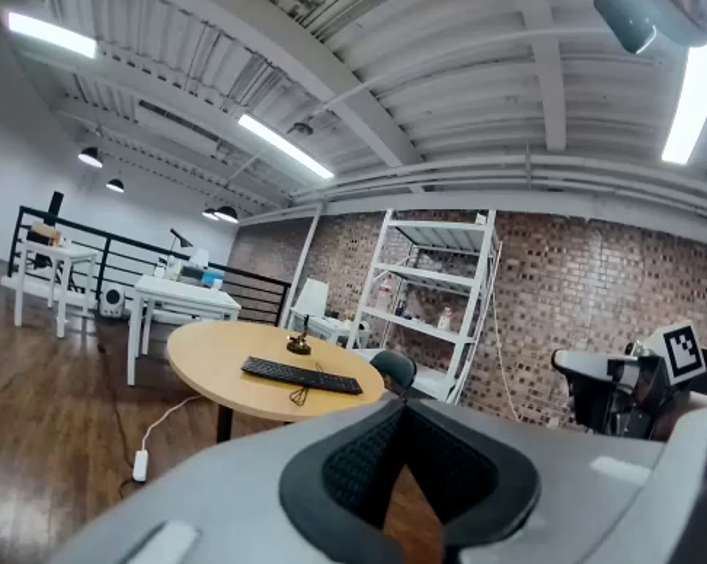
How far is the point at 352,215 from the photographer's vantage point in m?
3.604

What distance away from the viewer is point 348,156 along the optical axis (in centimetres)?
308.6

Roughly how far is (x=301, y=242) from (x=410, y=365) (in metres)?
3.694

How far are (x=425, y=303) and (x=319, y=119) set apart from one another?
258.6 centimetres

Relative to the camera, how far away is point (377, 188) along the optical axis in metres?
2.963

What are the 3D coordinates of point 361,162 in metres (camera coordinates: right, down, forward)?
(0.092, -1.817, 3.135)

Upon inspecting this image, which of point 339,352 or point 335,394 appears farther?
point 339,352

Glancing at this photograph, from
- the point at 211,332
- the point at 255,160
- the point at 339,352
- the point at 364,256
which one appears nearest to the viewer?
the point at 211,332

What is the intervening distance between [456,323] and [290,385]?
184.2 centimetres

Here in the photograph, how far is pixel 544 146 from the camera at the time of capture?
1521 mm

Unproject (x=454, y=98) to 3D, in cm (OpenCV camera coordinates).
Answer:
(85.8, -168.9, 155.2)

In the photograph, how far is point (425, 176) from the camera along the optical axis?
231.5 cm

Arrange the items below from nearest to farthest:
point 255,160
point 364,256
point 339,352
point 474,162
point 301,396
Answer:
point 301,396 < point 339,352 < point 474,162 < point 364,256 < point 255,160

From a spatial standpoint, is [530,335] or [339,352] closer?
[339,352]

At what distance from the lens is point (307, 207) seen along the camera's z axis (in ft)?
14.437

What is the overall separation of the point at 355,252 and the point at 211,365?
2795 mm

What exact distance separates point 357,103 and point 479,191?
161.5cm

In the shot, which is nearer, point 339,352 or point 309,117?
point 339,352

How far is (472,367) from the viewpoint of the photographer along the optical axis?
182.9 centimetres

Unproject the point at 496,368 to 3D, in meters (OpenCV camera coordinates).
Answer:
(1.299, 0.791, 1.677)

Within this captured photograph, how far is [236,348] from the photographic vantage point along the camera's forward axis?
0.930 metres

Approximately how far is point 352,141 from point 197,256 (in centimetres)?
239.2

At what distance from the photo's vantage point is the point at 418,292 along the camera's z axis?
8.019ft
